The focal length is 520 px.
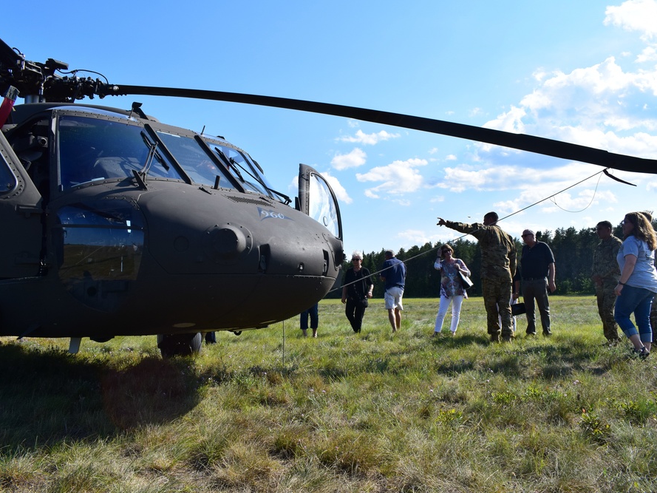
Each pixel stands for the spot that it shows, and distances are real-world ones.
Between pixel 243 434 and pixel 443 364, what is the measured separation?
294 cm

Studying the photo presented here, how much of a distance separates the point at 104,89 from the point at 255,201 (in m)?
3.27

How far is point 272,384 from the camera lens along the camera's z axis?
4.81 metres

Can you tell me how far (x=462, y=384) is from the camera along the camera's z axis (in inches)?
185

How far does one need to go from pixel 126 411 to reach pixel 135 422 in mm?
299

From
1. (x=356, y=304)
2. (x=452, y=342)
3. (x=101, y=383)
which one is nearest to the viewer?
(x=101, y=383)

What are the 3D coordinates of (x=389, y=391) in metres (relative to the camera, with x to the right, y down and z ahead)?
(0.52, 1.25, 4.51)

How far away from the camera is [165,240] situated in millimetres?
3366

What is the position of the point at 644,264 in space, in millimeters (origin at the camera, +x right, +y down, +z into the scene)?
(3489, 196, 5739)

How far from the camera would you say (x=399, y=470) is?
2.86m

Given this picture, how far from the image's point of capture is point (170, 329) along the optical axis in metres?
3.75

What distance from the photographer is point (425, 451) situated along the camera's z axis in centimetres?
307

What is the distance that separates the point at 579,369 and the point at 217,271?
3.90 m

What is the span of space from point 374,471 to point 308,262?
5.04 ft

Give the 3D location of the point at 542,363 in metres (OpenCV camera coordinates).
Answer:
(2.30, 1.26, 5.61)

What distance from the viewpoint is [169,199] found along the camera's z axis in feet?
11.7

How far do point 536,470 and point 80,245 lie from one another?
316 cm

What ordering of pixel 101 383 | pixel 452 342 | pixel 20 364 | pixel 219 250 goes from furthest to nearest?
pixel 452 342
pixel 20 364
pixel 101 383
pixel 219 250

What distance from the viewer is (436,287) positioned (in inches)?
2592

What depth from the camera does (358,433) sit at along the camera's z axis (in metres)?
3.37

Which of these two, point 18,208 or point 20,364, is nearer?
point 18,208

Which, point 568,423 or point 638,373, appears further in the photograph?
point 638,373

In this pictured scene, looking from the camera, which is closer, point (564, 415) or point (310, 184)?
point (564, 415)
